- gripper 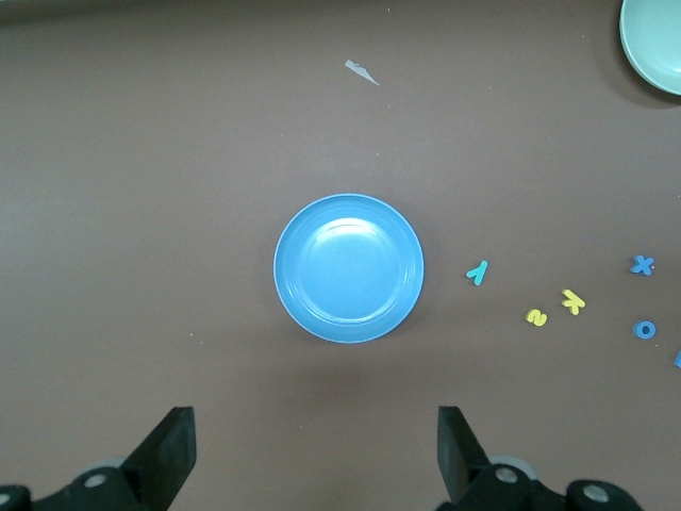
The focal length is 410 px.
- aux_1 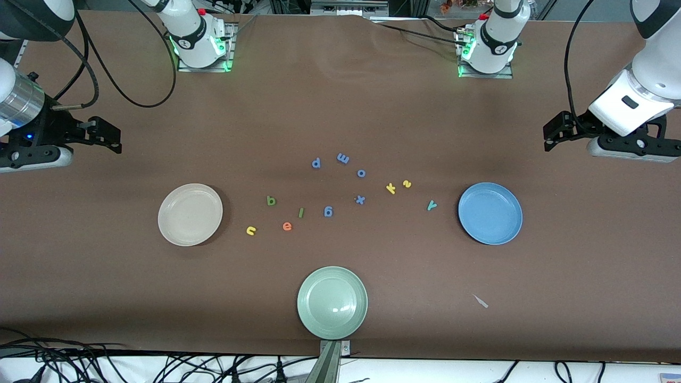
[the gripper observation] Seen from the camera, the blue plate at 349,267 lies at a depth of 55.9 cm.
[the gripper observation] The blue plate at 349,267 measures 19.8 cm across.
